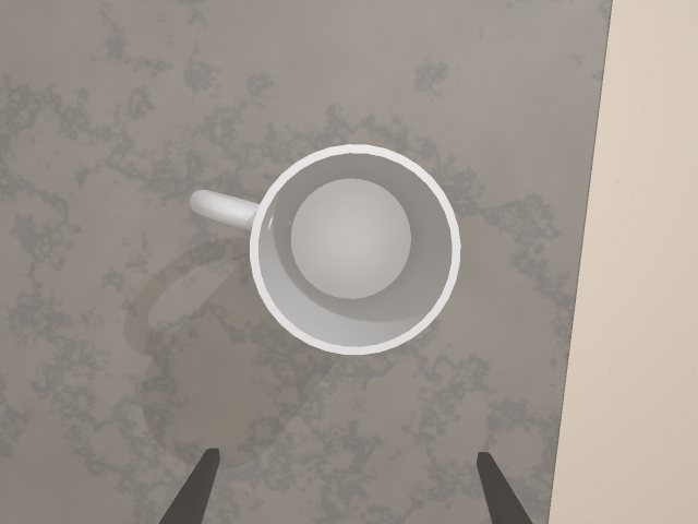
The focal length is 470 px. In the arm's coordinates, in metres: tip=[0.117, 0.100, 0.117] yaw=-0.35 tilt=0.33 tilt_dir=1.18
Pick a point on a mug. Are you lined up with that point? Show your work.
Mug: pixel (348, 247)
Spot straight below the gripper: (345, 316)
Error right in the image: about 0.001 m
Error up in the image: about 0.042 m
Image right, in the arm's axes = (cos(yaw), sin(yaw)) = (cos(-0.35), sin(-0.35)) = (0.939, -0.343)
Image up, in the arm's axes = (-sin(yaw), cos(yaw)) = (0.343, 0.939)
Move = error right * image right + error up * image up = 0.001 * (0.939, -0.343) + 0.042 * (0.343, 0.939) = (0.015, 0.039) m
Target = tip + move = (0.117, 0.100) + (0.015, 0.039) = (0.132, 0.139) m
Distance to move = sqrt(0.015^2 + 0.039^2) = 0.042 m
Lined up (within 0.02 m)? 0.042 >= 0.02, so no
